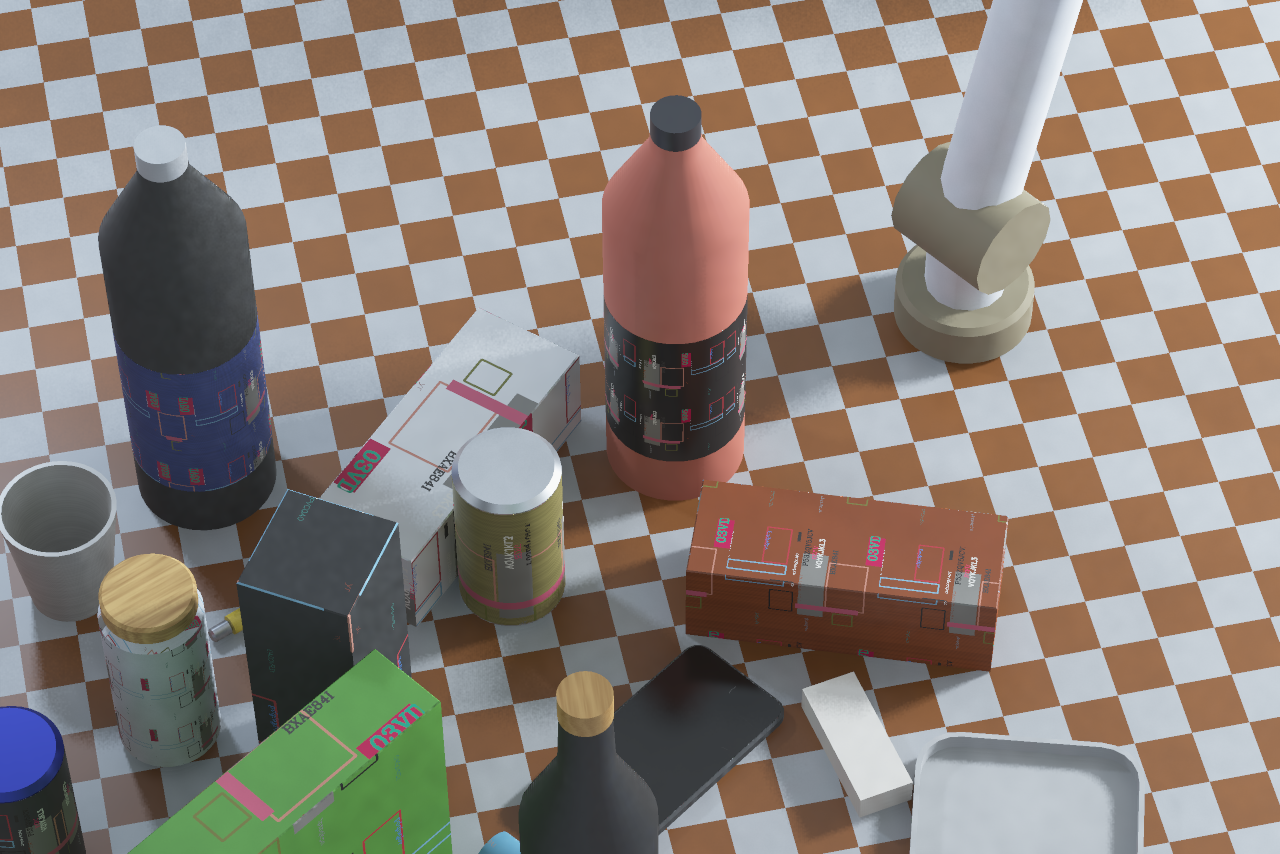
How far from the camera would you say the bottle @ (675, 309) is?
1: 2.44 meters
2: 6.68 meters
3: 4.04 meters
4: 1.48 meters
1
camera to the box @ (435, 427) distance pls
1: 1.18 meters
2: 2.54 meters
2
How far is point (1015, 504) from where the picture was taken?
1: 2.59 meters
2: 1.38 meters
1
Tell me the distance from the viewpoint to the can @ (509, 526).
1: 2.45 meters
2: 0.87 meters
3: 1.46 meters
1
